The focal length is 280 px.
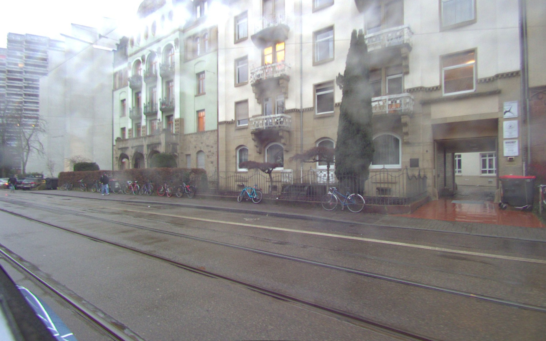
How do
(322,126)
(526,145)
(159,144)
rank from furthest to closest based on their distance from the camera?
(159,144) > (322,126) > (526,145)

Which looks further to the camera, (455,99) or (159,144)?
(159,144)

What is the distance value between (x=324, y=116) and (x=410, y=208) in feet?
31.4

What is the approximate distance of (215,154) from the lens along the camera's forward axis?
976 inches

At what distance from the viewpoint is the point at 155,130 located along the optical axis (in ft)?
96.5

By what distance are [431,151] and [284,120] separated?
29.6 feet

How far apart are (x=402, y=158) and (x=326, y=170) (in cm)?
419

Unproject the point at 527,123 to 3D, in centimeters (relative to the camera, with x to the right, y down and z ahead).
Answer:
(1143, -197, 1256)

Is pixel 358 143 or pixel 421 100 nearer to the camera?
pixel 358 143

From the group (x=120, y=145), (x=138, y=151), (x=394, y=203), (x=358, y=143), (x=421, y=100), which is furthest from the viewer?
(x=120, y=145)

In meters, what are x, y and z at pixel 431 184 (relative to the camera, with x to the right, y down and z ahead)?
(8.33, 0.74, 14.51)

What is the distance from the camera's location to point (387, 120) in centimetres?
1571

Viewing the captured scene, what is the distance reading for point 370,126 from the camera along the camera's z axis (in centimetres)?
1163

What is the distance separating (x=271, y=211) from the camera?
11628 millimetres

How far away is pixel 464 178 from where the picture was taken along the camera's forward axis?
112 feet

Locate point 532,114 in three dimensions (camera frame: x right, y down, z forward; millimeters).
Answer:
(11564, -2337, 12433)

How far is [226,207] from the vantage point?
1277cm

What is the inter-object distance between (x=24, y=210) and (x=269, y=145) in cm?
1436

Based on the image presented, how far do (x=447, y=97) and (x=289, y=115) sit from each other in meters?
9.29

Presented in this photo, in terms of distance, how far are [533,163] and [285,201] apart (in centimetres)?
1093

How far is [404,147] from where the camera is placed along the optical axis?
15.3 metres

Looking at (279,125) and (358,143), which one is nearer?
(358,143)

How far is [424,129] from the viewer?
14.8m
